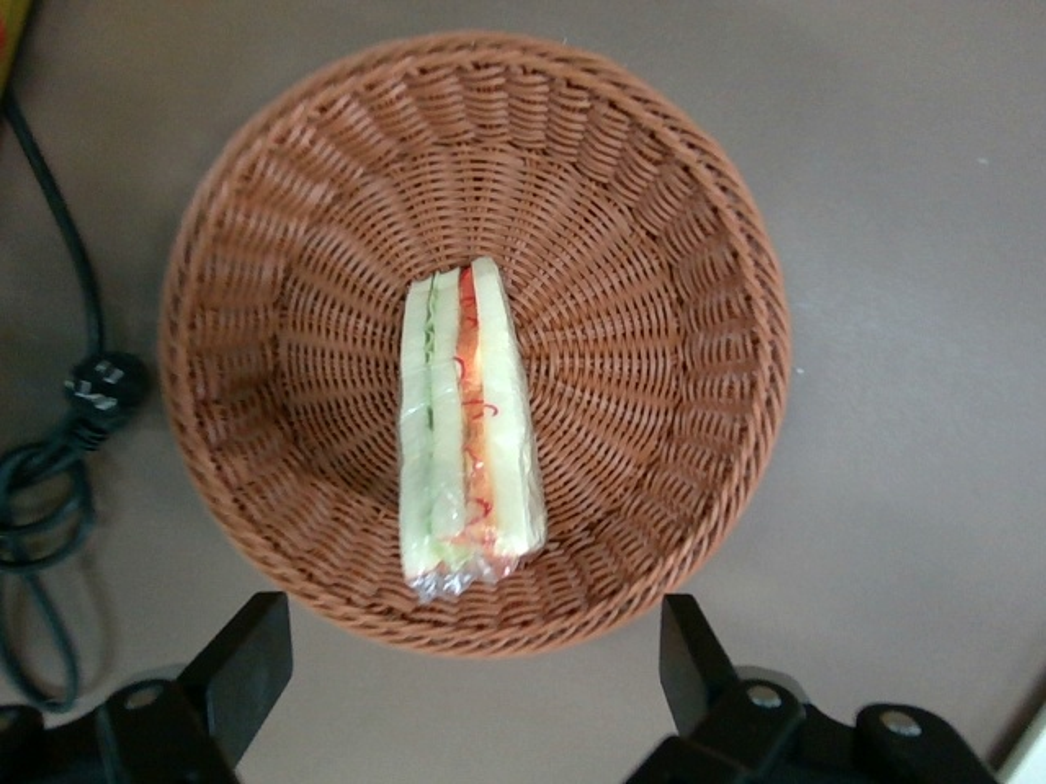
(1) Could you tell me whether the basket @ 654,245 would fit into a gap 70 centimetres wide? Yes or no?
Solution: yes
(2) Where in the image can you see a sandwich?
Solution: 466,441
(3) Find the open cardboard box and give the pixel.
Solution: not found
